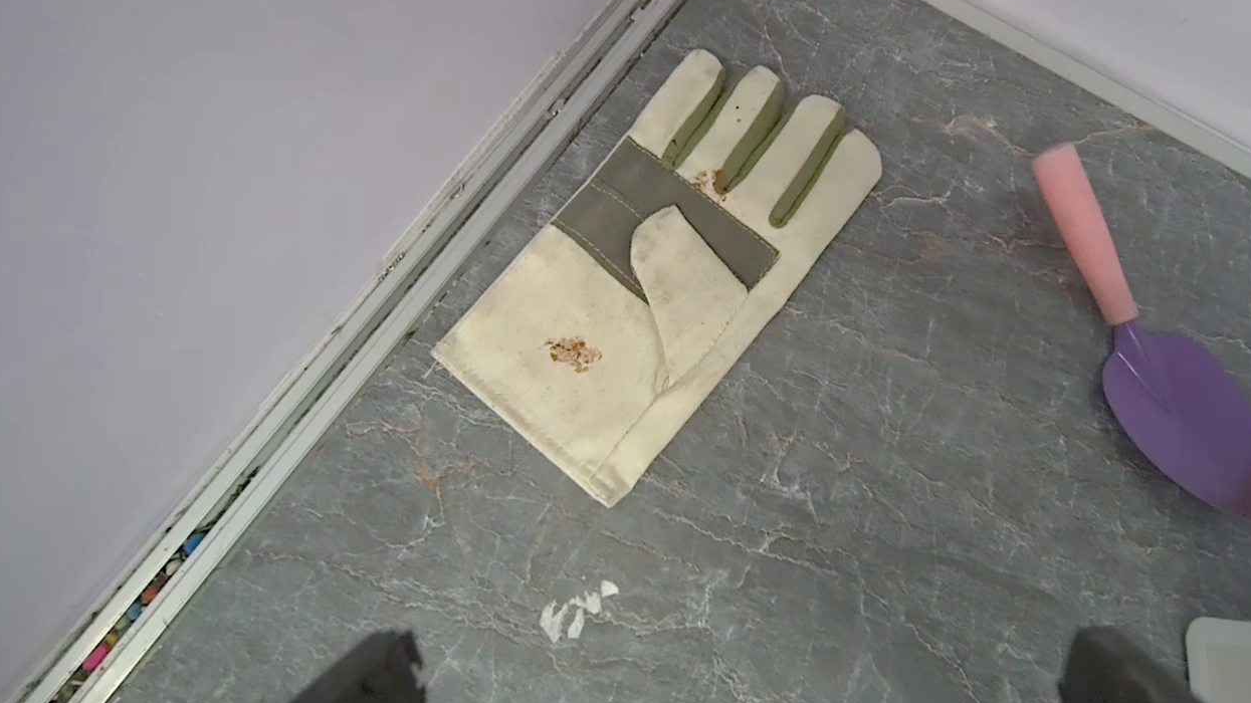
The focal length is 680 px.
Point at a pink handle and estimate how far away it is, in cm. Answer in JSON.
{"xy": [1055, 169], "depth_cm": 39.1}
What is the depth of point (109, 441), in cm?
31.4
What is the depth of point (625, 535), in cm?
34.5
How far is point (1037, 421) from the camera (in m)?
0.375
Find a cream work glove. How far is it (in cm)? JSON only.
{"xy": [647, 286], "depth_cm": 38.2}
